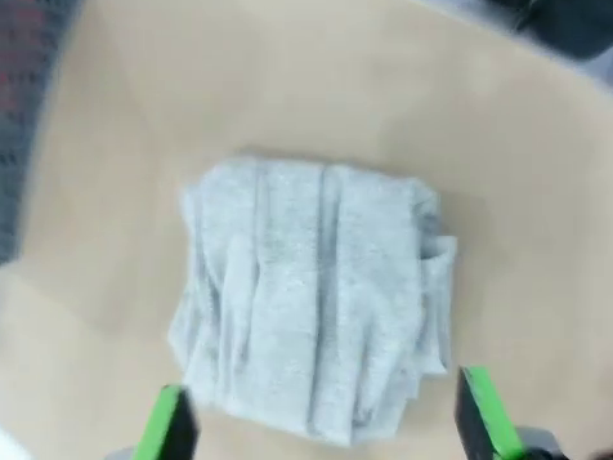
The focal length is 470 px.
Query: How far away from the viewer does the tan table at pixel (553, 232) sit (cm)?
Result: ~26.8 centimetres
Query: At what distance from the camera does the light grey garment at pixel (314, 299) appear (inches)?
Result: ~10.3 inches
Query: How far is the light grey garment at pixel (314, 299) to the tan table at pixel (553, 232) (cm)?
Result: ~15.5 centimetres
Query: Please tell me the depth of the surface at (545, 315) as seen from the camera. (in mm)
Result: ~278 millimetres
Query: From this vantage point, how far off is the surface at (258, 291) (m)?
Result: ~0.275 metres
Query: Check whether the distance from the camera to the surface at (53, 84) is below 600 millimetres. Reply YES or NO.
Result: YES
